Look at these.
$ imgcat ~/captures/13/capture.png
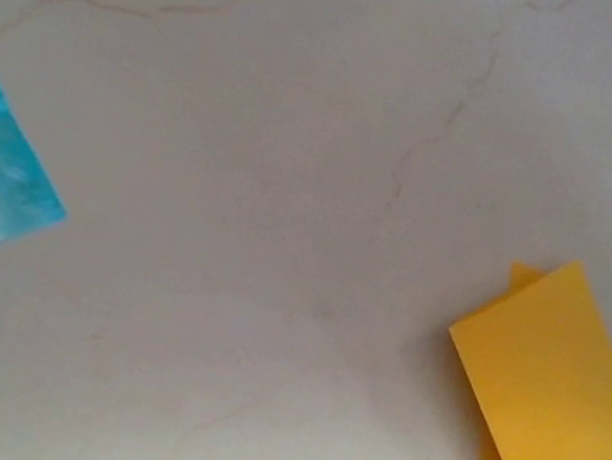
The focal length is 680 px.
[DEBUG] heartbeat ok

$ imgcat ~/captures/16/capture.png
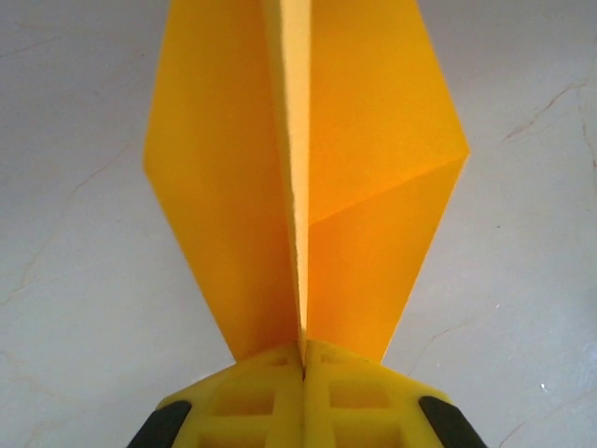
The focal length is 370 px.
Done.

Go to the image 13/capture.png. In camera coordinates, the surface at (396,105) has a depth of 0.314 m.
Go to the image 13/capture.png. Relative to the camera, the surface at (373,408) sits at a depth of 0.256 m.
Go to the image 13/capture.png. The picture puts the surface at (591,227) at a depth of 0.344 m.
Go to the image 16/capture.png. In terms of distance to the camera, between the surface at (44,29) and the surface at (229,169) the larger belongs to the surface at (44,29).
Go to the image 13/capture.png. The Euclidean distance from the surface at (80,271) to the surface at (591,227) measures 0.248 m.
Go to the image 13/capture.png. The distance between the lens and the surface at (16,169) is 0.226 m.
